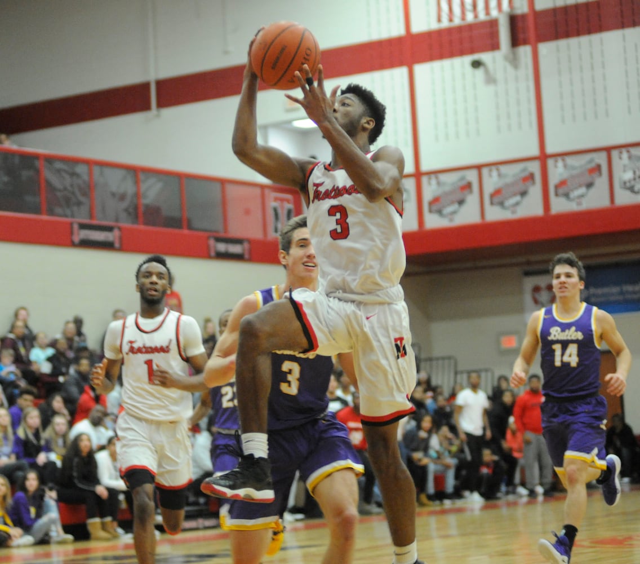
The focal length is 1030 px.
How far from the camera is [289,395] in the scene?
5.13m

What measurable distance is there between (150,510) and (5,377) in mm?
7522

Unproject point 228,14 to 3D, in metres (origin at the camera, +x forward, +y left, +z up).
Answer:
(24.31, 2.17, 6.33)

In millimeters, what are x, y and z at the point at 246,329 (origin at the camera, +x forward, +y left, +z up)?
(4398, 315, -204)

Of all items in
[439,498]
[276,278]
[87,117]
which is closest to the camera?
[439,498]

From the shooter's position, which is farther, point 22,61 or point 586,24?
point 22,61

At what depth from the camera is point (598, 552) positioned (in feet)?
25.1

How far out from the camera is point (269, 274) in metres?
20.7

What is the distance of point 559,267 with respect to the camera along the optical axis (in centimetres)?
766

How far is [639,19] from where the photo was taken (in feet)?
69.5

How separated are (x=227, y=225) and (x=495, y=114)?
21.5ft

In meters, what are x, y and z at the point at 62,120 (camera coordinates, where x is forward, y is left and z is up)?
(25.69, 6.45, 4.02)

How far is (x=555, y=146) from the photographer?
71.7ft

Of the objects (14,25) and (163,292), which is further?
(14,25)

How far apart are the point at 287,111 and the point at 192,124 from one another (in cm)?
256

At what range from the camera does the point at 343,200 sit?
15.5 feet

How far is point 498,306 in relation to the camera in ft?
77.2

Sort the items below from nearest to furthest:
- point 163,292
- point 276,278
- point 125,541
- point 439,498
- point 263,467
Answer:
point 263,467
point 163,292
point 125,541
point 439,498
point 276,278

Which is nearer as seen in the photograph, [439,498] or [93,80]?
[439,498]

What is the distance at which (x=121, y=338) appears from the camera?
23.6 ft

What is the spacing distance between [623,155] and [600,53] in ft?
10.9

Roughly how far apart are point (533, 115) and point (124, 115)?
9.89 m

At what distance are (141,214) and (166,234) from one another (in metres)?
0.62
